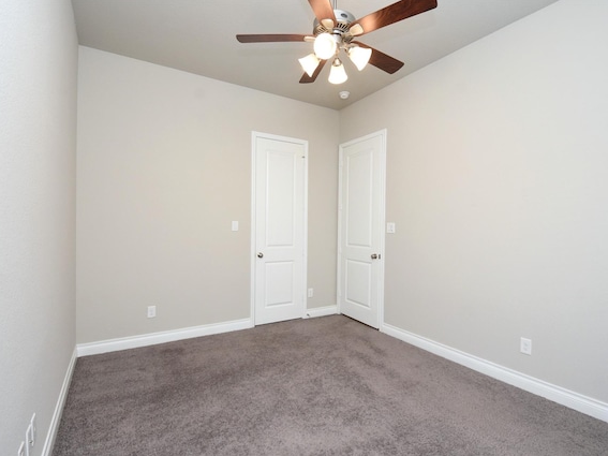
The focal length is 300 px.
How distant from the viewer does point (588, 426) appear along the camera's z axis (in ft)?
6.23

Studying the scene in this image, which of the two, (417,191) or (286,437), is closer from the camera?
(286,437)

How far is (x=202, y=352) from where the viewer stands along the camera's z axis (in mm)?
2980

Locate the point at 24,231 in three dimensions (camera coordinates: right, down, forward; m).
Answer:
(-1.11, 0.01, 1.22)

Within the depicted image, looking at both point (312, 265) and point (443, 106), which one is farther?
point (312, 265)

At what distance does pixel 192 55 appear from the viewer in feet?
9.84

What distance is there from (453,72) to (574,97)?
42.0 inches

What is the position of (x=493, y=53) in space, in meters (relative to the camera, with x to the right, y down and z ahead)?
(1.61, -1.48, 2.55)

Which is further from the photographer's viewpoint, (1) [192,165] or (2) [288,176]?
(2) [288,176]

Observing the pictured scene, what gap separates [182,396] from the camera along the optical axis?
7.30 feet

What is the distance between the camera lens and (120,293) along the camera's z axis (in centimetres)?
303

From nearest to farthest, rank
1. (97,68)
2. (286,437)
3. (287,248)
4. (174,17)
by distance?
(286,437) → (174,17) → (97,68) → (287,248)

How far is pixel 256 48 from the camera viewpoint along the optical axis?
2880mm

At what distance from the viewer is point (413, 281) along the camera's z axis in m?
3.24

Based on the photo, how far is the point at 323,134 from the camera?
427 cm

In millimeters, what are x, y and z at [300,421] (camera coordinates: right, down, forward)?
(-19, 1238, 1958)

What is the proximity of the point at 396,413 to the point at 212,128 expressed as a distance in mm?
3245

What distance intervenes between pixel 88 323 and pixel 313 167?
305 cm

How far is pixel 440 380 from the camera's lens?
2470 millimetres

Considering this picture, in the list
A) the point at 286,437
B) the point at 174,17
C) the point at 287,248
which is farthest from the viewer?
the point at 287,248

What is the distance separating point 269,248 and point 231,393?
1.87m

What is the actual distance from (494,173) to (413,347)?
6.10 ft

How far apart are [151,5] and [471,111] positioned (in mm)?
2768
